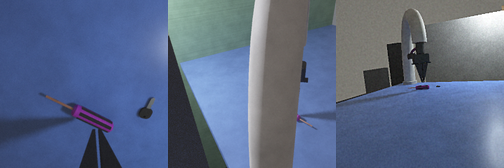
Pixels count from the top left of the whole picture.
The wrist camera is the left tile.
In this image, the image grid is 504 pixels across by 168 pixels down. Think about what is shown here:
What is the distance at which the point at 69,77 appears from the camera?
6.62 inches

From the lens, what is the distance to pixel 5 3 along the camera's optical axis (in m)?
0.139

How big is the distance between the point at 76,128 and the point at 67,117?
27mm

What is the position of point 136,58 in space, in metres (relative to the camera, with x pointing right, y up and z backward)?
(0.072, 0.035, -0.152)

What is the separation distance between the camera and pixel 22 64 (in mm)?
165

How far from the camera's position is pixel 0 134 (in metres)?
0.215

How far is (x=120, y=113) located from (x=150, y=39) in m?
0.118

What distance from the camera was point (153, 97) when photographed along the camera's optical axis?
0.170m

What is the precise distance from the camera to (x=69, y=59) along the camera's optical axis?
0.159 m

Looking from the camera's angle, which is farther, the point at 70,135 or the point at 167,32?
the point at 70,135

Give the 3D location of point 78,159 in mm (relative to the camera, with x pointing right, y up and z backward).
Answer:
(-11, -151, -232)

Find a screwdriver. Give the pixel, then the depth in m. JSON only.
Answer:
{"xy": [88, 116], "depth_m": 0.170}

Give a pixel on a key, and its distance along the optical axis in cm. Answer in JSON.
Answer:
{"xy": [147, 110], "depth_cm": 17.8}

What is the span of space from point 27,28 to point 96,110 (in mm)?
148

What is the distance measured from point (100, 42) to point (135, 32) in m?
0.046

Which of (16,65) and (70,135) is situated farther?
(70,135)

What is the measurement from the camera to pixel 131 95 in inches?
6.84

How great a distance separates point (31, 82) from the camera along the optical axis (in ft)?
0.572
